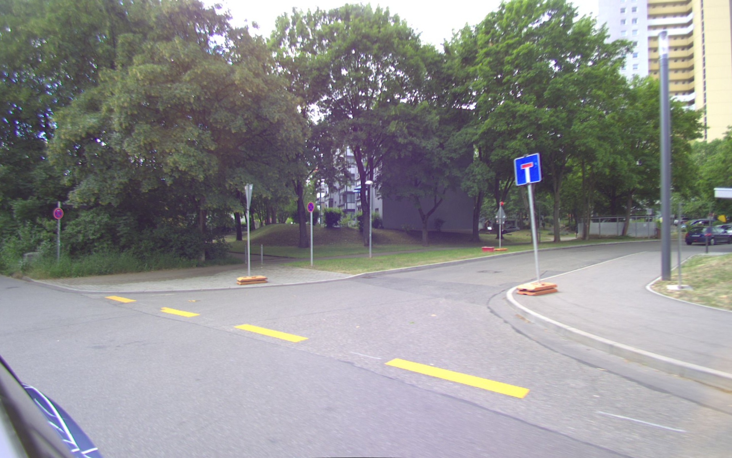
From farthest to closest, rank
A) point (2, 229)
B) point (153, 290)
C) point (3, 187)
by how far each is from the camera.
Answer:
point (3, 187) > point (2, 229) > point (153, 290)

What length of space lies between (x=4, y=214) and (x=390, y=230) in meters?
31.8

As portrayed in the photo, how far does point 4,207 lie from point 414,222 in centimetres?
3520

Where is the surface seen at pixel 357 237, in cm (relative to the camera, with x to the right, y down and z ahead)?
(-34, 98, 3936)

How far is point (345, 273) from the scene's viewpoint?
13623 millimetres

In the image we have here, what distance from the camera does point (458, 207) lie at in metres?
46.3

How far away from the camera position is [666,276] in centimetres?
984

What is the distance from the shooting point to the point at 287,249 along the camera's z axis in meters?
31.7

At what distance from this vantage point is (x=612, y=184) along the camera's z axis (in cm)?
4133

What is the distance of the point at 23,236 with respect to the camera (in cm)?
1595

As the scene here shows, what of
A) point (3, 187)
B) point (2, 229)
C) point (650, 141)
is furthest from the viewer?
point (650, 141)

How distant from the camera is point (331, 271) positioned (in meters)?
14.2

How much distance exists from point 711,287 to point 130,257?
18.5 m

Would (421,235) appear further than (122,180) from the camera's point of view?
Yes

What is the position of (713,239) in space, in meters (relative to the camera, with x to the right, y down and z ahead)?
(25.45, 0.82, 27.43)

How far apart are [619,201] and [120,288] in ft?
158

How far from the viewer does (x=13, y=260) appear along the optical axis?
14963 mm

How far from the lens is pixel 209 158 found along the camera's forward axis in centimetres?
1517

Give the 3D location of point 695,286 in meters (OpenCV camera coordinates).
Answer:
(6.96, 1.19, 7.89)

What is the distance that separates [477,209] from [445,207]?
5.01 m

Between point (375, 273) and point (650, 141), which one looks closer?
point (375, 273)

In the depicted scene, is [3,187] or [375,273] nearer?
[375,273]

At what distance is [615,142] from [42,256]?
35217 mm
